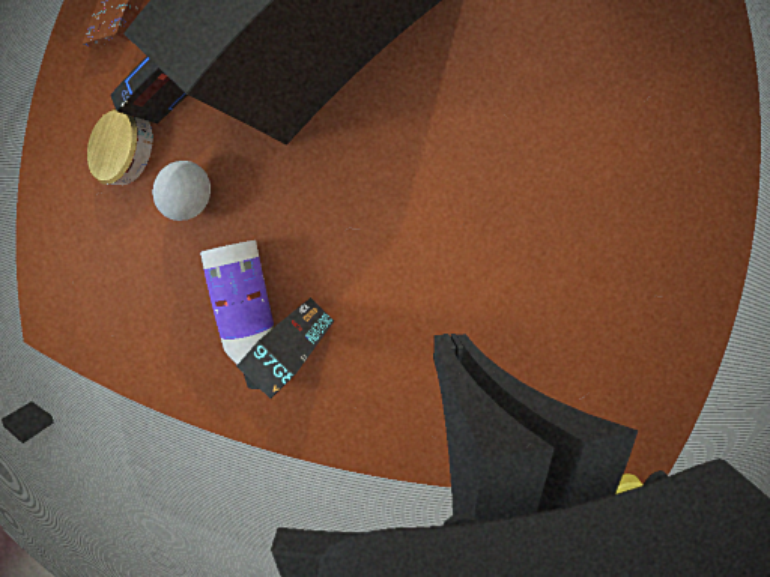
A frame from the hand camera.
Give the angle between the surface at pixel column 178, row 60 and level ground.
0°.
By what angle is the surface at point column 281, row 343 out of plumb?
0°.
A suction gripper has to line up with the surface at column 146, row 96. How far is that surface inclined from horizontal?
90°.
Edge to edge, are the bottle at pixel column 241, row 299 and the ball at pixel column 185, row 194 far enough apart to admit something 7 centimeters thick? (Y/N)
N.
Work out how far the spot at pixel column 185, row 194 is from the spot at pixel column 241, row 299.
11 centimeters.
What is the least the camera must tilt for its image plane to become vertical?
78°.
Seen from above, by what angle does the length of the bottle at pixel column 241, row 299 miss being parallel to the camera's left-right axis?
80°.
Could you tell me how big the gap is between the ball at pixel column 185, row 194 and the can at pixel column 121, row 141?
5 centimeters.
